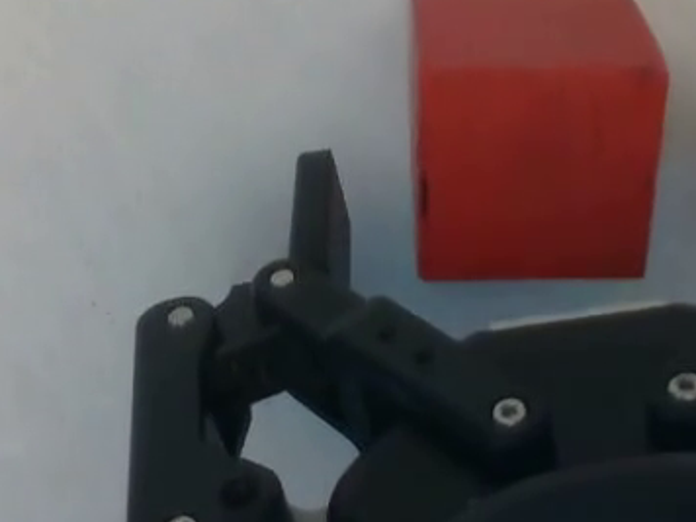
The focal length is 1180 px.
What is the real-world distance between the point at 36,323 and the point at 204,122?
0.249 ft

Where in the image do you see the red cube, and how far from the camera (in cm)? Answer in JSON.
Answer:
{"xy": [536, 122], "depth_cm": 23.4}

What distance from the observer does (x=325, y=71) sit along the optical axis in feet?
0.93

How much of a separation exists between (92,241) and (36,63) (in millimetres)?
48

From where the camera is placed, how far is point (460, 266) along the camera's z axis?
25.2 centimetres

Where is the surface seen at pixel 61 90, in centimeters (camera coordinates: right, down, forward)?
(-6.8, -4.0, 28.8)

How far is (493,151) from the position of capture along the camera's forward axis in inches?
9.36

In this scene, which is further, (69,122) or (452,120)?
(69,122)

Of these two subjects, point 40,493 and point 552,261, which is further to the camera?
point 40,493

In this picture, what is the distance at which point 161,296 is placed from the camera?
31.6cm

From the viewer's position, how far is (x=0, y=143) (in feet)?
0.97

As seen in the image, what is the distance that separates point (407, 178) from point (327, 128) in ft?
0.08

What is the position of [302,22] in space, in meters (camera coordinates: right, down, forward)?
(-0.011, -0.055, 0.278)

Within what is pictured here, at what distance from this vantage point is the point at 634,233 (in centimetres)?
24.7

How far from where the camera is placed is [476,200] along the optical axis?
0.24 metres

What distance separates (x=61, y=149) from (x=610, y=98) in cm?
13.7

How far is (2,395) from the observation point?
334 millimetres
